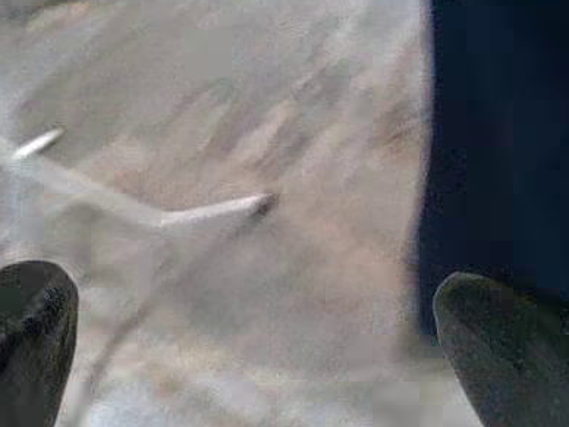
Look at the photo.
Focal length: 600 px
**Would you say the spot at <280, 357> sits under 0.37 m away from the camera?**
no

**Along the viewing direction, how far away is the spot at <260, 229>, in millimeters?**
1060

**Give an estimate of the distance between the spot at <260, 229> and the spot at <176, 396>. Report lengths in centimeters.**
33.6

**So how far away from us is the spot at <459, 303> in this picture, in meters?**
0.096

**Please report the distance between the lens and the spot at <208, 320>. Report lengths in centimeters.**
93.6

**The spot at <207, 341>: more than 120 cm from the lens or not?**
no

